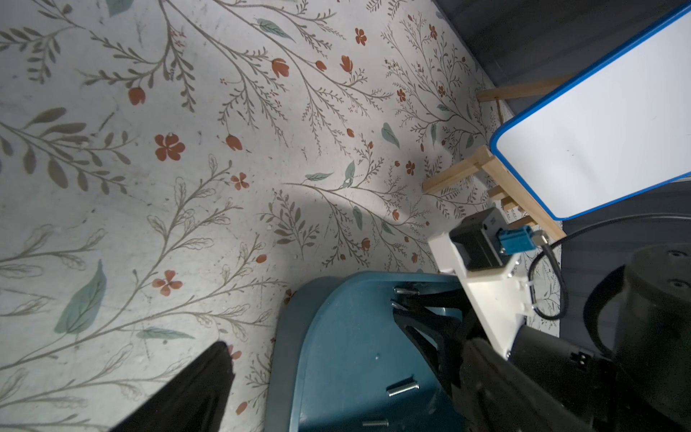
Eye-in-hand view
1. Which way is the screws at (405, 290), left or right of the gripper jaws?
right
2. The screws at (405, 290): still ahead of the fingertips after they advance 96 mm in the direction they face? Return a boolean.
true
